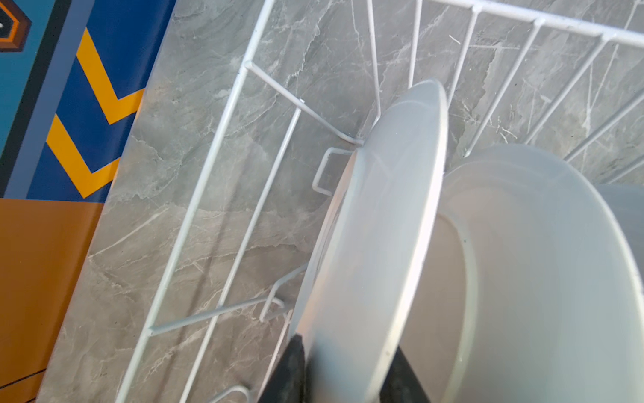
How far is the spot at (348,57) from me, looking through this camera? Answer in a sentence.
From the lens, the spot at (348,57) is about 25.4 cm away.
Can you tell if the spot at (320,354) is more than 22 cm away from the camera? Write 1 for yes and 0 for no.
0
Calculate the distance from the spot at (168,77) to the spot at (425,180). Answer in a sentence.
The estimated distance from the spot at (425,180) to the spot at (168,77) is 33.5 cm.
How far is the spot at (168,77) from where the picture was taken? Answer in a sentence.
The spot at (168,77) lies at roughly 31.9 cm from the camera.
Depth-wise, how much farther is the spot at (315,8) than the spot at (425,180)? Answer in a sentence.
Seen from the camera, the spot at (315,8) lies further off than the spot at (425,180) by about 19.5 cm.
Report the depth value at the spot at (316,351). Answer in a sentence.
The camera sees the spot at (316,351) at a depth of 9.1 cm.
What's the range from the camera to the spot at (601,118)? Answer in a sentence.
The spot at (601,118) sits 19.0 cm from the camera.
